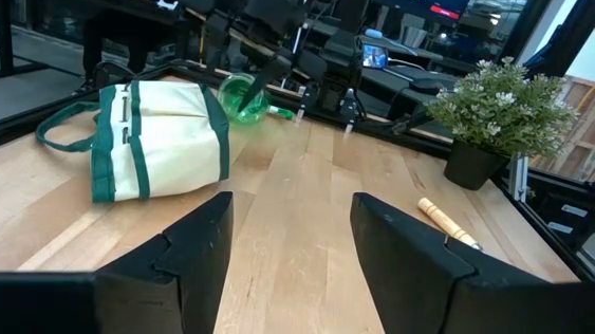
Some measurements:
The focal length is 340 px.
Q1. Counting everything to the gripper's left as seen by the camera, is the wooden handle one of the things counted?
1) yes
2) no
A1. 2

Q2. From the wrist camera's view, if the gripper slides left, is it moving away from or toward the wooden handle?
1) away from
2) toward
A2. 1

